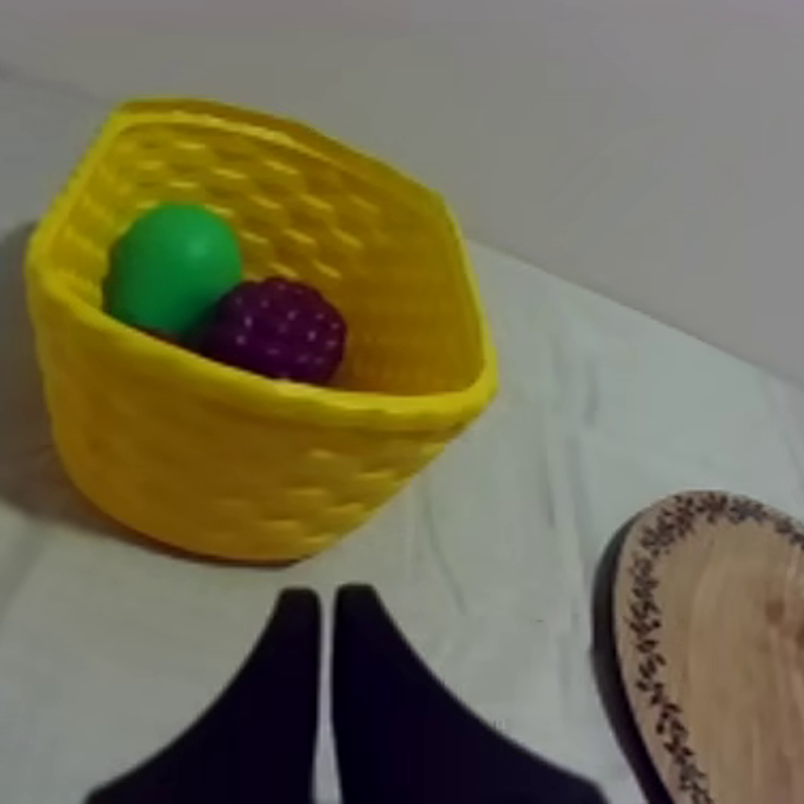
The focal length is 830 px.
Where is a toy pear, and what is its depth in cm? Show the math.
Location: (174, 268)
Edges: (125, 231), (212, 307)
Size in the image = √((212 − 125)² + (307 − 231)²) = 116 px
Actual size ≈ 5.8 cm
Distance from the camera = focal length × actual size / size in the image = 830 × 5.8 / 116 = 41.5 cm
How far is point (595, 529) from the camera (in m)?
0.428
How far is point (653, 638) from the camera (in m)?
0.362
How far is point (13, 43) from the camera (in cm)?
61.7
